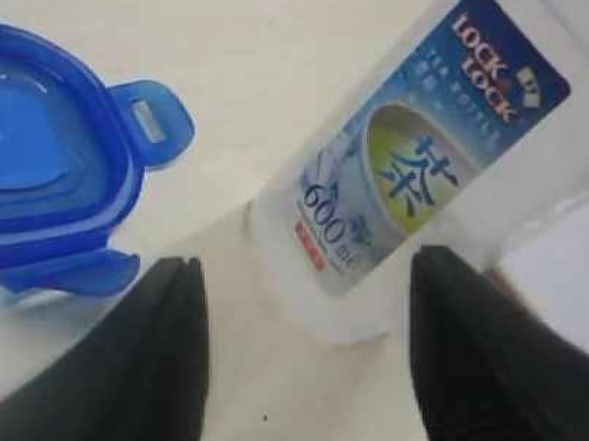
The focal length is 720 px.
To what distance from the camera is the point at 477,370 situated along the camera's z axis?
0.09 m

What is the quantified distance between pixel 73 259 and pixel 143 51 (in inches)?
4.20

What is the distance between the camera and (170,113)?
0.823 ft

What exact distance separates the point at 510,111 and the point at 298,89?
16.1 cm

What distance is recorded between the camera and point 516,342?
0.297ft

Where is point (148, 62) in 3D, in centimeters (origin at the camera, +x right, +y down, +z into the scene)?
(-5.6, -6.1, 27.1)

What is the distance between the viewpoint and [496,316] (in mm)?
98

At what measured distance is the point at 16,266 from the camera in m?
0.19

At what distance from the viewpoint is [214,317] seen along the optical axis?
0.22m

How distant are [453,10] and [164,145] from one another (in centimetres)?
10.9

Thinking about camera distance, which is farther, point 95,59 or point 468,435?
point 95,59

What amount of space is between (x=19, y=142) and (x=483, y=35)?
0.440 ft

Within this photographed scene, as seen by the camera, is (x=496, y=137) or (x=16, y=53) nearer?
(x=496, y=137)

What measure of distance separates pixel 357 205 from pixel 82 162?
85mm

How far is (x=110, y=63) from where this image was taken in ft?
0.84

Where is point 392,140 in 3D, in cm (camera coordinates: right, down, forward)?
(2.7, -2.2, 19.6)

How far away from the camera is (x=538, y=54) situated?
168 mm

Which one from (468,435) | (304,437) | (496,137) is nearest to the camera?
(468,435)

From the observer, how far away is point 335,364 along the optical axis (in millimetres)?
238

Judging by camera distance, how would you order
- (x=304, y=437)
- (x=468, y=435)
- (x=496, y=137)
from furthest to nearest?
(x=304, y=437), (x=496, y=137), (x=468, y=435)

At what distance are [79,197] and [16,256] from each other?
0.098ft

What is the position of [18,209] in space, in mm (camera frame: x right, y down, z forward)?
(-75, -3, 197)

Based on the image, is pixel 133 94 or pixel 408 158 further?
pixel 133 94
